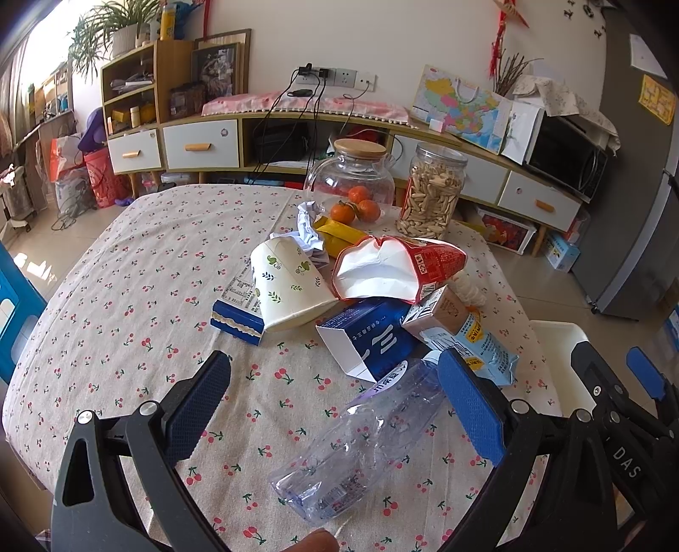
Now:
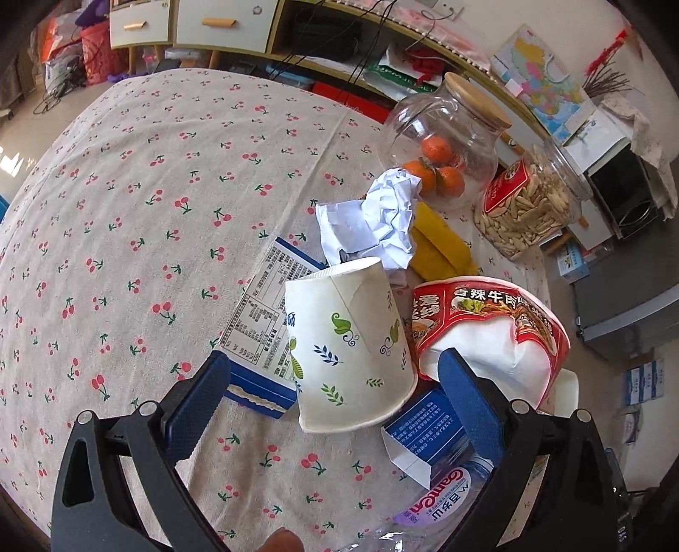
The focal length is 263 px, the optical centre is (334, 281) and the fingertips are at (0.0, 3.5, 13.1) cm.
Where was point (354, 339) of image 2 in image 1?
[279, 265]
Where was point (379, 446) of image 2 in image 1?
[333, 364]
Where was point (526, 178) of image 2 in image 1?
[411, 179]
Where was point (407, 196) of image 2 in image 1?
[305, 210]
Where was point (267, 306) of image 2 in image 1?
[247, 281]
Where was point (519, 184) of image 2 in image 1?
[409, 186]
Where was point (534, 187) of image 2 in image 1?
[417, 181]
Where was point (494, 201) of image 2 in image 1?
[404, 208]
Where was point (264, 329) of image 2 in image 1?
[245, 290]
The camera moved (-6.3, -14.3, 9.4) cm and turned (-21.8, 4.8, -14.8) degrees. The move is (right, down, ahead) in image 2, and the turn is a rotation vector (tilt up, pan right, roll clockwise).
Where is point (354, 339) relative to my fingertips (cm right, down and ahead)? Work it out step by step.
In image 1: (279, 265)
Lens distortion: small
With the camera's turn undone = (279, 265) rotated by (21.8, -4.8, 14.8) degrees = (269, 137)
Disparity in y = 137 - 339 = -202 px
Pixels from centre = 137 - 281 = -144 px
Depth = (focal length * move down - pixels from centre * move ahead) / disparity = (263 * (-14.3) - (-144) * 9.4) / (-202) = (-3760.9 - (-1353.6)) / (-202) = -2407.3 / (-202) = 11.9 cm
Right of the camera = (x - centre x) * depth / focal length = (354 - 334) * 11.9 / 263 = 0.9 cm
Down from the camera = (y - centre y) * depth / focal length = (339 - 281) * 11.9 / 263 = 2.6 cm
Offset = (right, down, depth) - fingertips = (0.9, 2.6, 11.9) - (0.0, 3.5, 13.1) = (0.9, -0.9, -1.2) cm
Is that point where the fingertips would close? maybe
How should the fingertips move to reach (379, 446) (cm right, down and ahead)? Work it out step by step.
In image 1: (333, 364)
Lens distortion: too large to triangulate
Depth ~ 16.3 cm
Right of the camera ~ 3.3 cm
Down from the camera ~ 12.2 cm
Offset = (right, down, depth) - fingertips = (3.3, 12.2, 16.3) - (0.0, 3.5, 13.1) = (3.3, 8.7, 3.2) cm
Is that point where the fingertips would close? no
